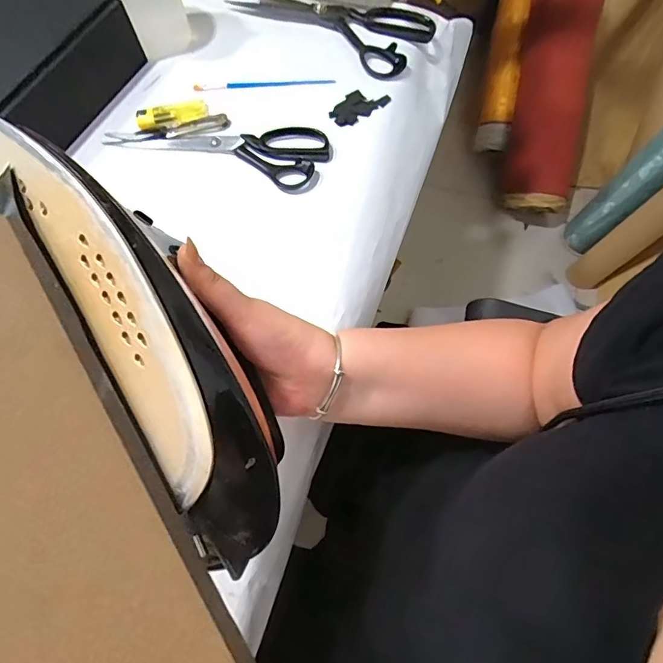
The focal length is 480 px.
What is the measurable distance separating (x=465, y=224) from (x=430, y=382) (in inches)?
40.23

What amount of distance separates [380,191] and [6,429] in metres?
0.432

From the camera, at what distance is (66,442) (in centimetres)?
20.6

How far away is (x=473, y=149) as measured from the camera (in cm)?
133.6

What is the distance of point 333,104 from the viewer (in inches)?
21.44

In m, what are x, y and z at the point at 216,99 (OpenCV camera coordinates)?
(-0.133, -0.267, 0.549)

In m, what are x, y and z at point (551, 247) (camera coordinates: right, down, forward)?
(0.618, -0.235, 1.339)

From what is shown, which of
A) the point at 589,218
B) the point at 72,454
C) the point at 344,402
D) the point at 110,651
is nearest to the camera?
the point at 110,651

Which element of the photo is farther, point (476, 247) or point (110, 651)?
point (476, 247)

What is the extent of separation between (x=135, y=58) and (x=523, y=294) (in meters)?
1.095

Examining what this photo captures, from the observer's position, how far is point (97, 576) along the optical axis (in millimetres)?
192

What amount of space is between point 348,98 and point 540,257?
0.983m

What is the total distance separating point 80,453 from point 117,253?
9.0 centimetres

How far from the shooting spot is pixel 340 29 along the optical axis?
0.579m

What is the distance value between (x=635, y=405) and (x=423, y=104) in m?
0.473

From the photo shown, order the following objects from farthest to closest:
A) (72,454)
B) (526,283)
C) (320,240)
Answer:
(526,283)
(320,240)
(72,454)

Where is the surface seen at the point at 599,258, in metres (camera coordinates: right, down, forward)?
(0.711, -0.193, 1.265)

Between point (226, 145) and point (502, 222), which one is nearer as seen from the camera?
point (226, 145)

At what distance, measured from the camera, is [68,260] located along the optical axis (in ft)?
0.737

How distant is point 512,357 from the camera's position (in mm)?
399

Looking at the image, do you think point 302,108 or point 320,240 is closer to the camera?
point 320,240

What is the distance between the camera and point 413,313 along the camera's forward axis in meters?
1.220

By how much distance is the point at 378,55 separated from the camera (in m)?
0.561
